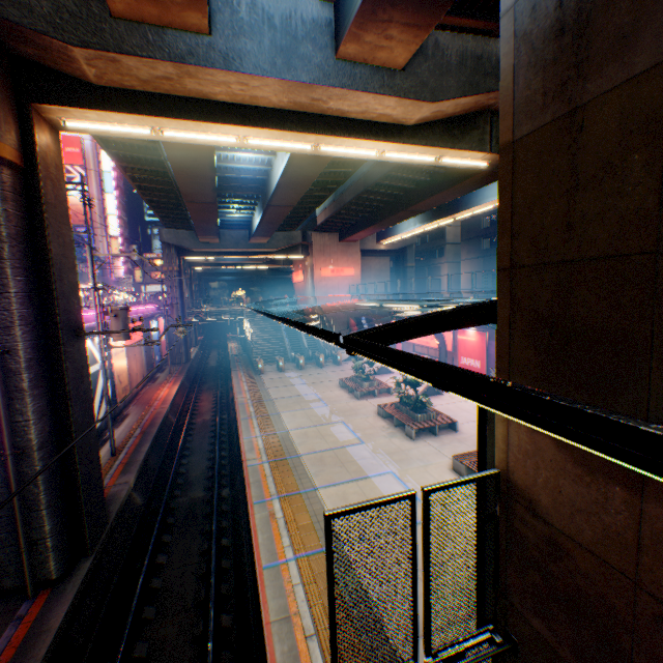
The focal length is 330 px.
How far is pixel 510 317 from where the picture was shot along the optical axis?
4.20m

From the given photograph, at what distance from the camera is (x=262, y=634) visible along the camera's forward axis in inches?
309

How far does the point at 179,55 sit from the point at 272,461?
46.9 ft

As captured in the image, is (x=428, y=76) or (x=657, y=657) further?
(x=428, y=76)

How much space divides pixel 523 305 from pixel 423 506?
2770 mm

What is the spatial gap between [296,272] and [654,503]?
49279 mm

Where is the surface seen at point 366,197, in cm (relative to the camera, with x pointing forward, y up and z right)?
(2797, 1132, 293)

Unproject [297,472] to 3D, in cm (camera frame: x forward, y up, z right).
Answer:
(1382, -590, -140)

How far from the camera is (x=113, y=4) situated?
733cm

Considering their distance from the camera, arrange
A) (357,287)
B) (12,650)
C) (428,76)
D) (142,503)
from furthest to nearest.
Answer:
(357,287)
(142,503)
(428,76)
(12,650)

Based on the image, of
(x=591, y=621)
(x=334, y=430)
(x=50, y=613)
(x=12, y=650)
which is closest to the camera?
(x=591, y=621)

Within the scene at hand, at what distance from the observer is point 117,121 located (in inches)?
369

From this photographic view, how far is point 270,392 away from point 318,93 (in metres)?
20.3

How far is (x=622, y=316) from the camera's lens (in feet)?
9.89

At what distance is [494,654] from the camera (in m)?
4.75

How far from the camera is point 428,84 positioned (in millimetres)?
10148

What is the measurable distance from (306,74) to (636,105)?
28.5ft

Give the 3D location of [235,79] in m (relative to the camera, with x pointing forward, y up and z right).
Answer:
(8.72, 6.63, -2.52)

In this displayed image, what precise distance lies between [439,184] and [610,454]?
2445 centimetres

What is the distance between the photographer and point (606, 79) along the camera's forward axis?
9.82 feet

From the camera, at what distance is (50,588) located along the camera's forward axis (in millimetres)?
8672

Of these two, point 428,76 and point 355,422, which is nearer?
point 428,76

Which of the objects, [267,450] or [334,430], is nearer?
[267,450]
